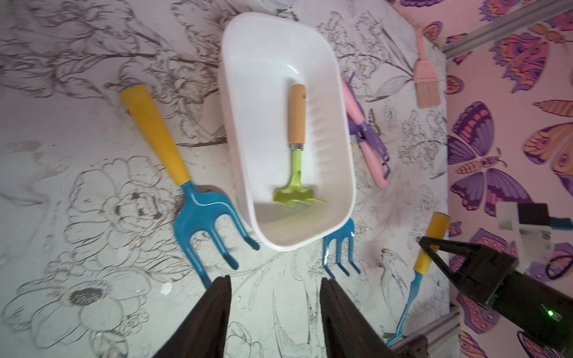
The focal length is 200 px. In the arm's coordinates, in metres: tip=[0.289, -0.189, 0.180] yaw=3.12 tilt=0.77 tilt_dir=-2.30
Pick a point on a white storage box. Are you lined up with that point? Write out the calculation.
White storage box: pixel (263, 93)
Going straight down, the gripper lands at: (202, 233)
Offset right in the image ≈ 0.075 m
Offset up in the image ≈ 0.176 m
Image right, in the arm's axes = (cos(yaw), sin(yaw)) = (cos(3.12), sin(3.12)) = (-1.000, 0.022)
Image up, in the arm's axes = (-sin(yaw), cos(yaw)) = (-0.022, -1.000)
Move = offset right × image right + offset up × image up = 0.075 × (-1.000, 0.022) + 0.176 × (-0.022, -1.000) = (-0.079, -0.174) m
Target = tip + move = (0.289, -0.189) + (-0.079, -0.174) = (0.210, -0.363) m
Distance to move = √((-0.079)² + (-0.174)²) = 0.191 m
Lined up (within 0.02 m)? 0.191 ≥ 0.02, so no
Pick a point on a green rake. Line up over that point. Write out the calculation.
Green rake: pixel (296, 174)
Going straight down, the gripper lands at: (202, 233)
Offset right in the image ≈ 0.128 m
Offset up in the image ≈ 0.071 m
Image right, in the arm's axes = (cos(yaw), sin(yaw)) = (cos(3.12), sin(3.12)) = (-1.000, 0.022)
Image up, in the arm's axes = (-sin(yaw), cos(yaw)) = (-0.022, -1.000)
Move = offset right × image right + offset up × image up = 0.128 × (-1.000, 0.022) + 0.071 × (-0.022, -1.000) = (-0.130, -0.068) m
Target = tip + move = (0.289, -0.189) + (-0.130, -0.068) = (0.159, -0.257) m
Distance to move = √((-0.130)² + (-0.068)²) = 0.147 m
Lined up to begin with (within 0.02 m)? 0.147 ≥ 0.02, so no
